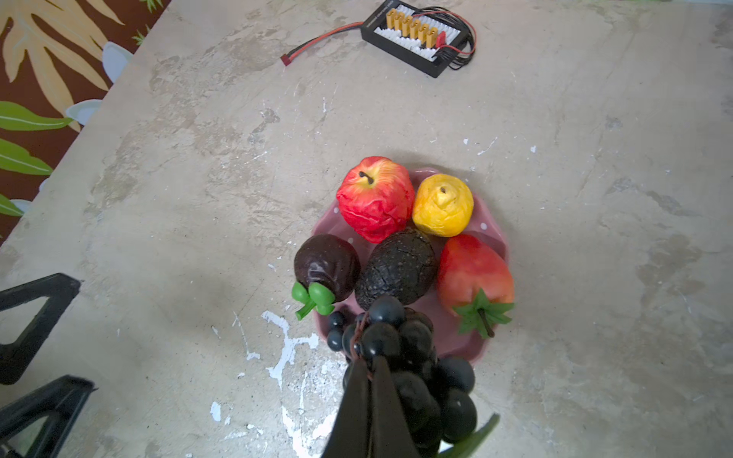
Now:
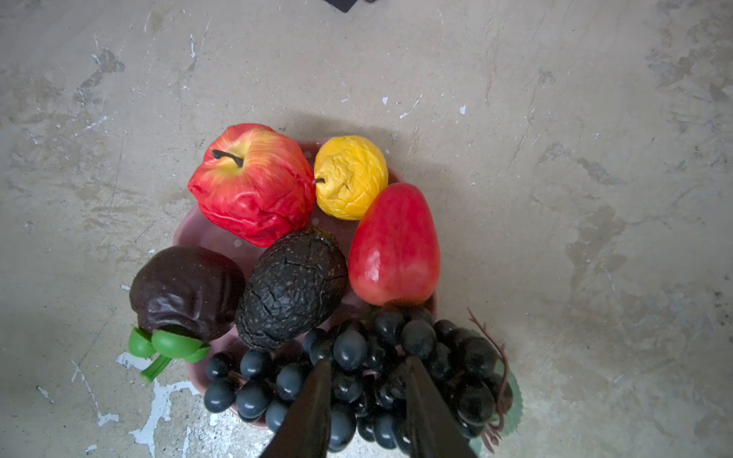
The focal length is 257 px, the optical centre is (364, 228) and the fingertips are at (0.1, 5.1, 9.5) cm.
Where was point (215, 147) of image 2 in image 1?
[358, 169]
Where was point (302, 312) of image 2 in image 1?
[407, 285]
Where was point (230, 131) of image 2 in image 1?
[365, 160]
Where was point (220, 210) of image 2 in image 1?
[358, 210]
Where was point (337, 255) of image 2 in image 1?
[431, 250]
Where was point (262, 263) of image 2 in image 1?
[380, 249]
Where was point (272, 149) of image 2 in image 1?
[394, 172]
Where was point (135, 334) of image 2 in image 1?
[297, 285]
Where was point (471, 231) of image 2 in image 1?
[540, 247]
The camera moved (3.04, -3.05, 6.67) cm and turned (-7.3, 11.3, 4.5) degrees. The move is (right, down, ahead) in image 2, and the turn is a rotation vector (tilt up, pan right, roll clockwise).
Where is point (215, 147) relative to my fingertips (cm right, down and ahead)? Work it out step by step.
In image 1: (358, 169)
Lens distortion: small
Without the rotation = (358, 169) rotated by (7.3, -11.3, -4.5) degrees = (299, 134)
Parallax in x = 299 − 215 = 84 px
Pixels from centre = 299 − 364 = -65 px
Depth = (focal length × move right − pixels from centre × move ahead) ÷ parallax = (257 × 3.04 − (-65) × 6.67) ÷ 84 = (781.28 − (-433.55)) ÷ 84 = 1214.83 ÷ 84 = 14.5 cm
Right of the camera ≈ -8.5 cm
Down from the camera ≈ -4.3 cm
Offset = (right, down, depth) − fingertips = (-8.5, -4.3, 14.5) − (0.1, 5.1, 9.5) = (-8.6, -9.4, 5.0) cm
Between the fingers? no
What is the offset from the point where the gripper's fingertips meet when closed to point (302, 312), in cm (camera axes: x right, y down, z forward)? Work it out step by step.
In image 1: (407, 285)
Lens distortion: small
Without the rotation = (407, 285) rotated by (7.3, -11.3, -4.5) degrees = (358, 249)
Parallax in y = 249 − 312 = -63 px
Pixels from centre = 249 − 228 = 21 px
Depth = (focal length × move down − pixels from centre × move ahead) ÷ parallax = (257 × (-3.05) − 21 × 6.67) ÷ (-63) = (-783.85 − 140.07) ÷ (-63) = -923.92 ÷ (-63) = 14.7 cm
Right of the camera ≈ -3.5 cm
Down from the camera ≈ 4.5 cm
Offset = (right, down, depth) − fingertips = (-3.5, 4.5, 14.7) − (0.1, 5.1, 9.5) = (-3.6, -0.6, 5.2) cm
Between the fingers? no
